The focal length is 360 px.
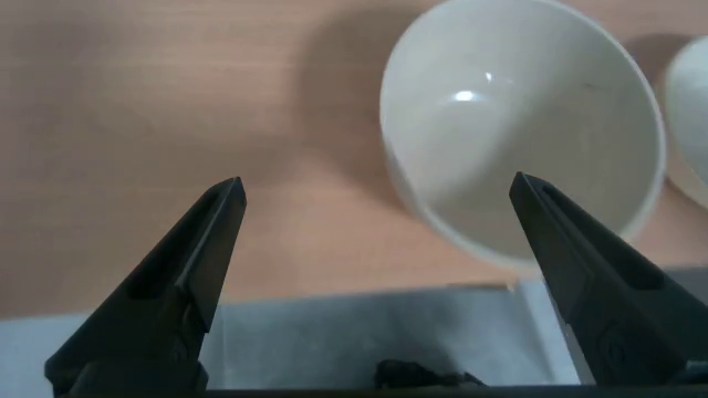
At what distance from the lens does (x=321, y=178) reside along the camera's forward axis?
0.220 meters

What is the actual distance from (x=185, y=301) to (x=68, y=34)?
24.3 centimetres

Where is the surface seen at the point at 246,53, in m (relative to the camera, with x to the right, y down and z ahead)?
(-0.071, -0.100, 0.237)

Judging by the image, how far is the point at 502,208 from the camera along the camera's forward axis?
0.740 ft

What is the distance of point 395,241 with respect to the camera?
215mm

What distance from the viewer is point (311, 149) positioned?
0.224m

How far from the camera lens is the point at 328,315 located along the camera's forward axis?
927 mm

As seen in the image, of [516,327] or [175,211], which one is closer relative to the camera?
[175,211]

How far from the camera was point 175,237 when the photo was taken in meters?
0.092

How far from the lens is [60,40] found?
8.83 inches

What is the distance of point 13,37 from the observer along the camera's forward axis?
0.727ft

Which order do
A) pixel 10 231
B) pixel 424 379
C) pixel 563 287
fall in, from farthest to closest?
pixel 424 379 > pixel 10 231 > pixel 563 287

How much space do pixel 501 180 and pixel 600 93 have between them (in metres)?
0.071

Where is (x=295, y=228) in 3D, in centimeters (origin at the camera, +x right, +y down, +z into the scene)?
(-3.4, 1.4, 21.0)

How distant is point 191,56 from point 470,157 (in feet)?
0.634

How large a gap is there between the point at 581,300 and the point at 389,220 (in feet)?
0.446

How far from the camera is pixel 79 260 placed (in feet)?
0.634

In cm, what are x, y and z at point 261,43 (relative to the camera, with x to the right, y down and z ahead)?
(-6.2, -10.8, 24.0)

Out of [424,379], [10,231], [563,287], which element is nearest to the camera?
[563,287]

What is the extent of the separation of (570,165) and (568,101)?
3.8 centimetres

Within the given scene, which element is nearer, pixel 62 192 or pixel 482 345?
pixel 62 192

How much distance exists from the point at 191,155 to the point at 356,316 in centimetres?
79.4

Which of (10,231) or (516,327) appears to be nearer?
(10,231)
